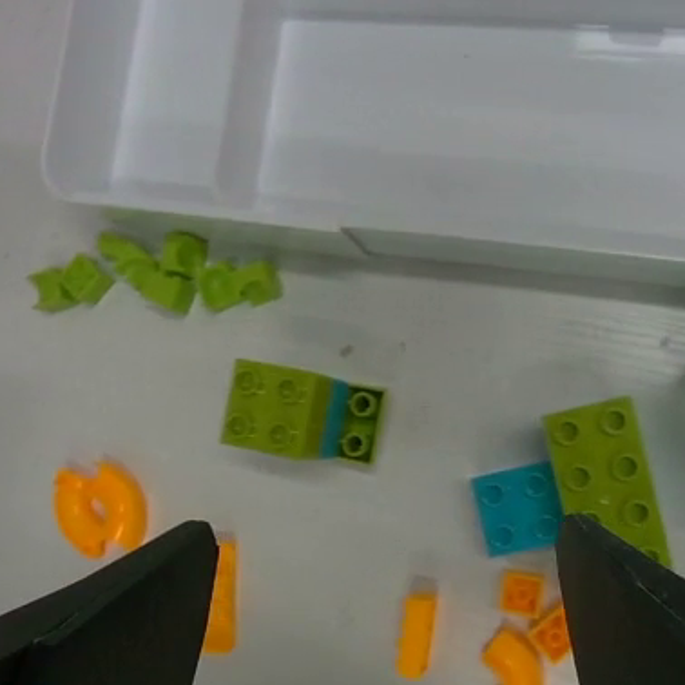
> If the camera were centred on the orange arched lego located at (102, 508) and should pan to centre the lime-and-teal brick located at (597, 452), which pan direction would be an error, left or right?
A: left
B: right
A
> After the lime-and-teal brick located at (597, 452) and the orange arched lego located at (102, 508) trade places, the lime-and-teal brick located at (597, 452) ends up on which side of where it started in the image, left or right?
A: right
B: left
B
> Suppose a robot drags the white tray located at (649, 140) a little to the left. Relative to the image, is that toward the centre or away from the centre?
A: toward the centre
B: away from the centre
A
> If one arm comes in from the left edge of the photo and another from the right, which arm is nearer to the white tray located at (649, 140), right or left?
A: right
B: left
A
